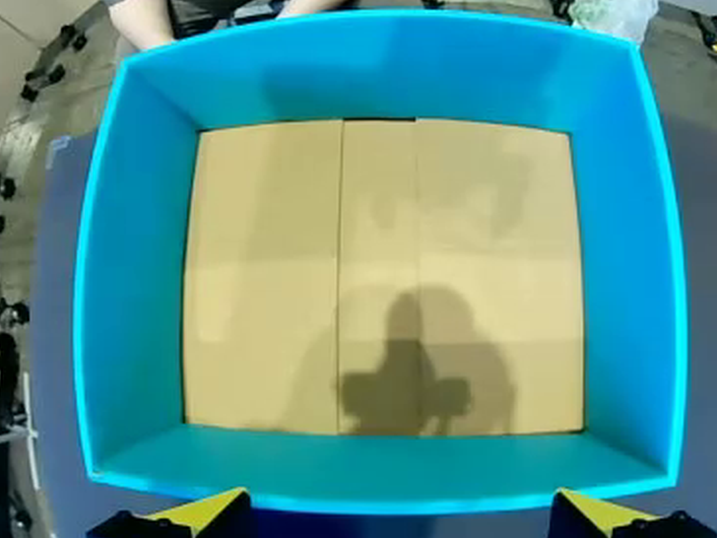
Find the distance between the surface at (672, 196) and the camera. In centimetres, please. The camera is 19.9 cm from the surface at (672, 196).
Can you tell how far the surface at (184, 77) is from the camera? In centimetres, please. That's 28.8 cm.
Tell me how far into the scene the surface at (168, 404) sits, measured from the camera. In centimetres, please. 31.6 cm, roughly.
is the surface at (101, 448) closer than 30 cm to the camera yes
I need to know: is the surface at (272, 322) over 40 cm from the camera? no
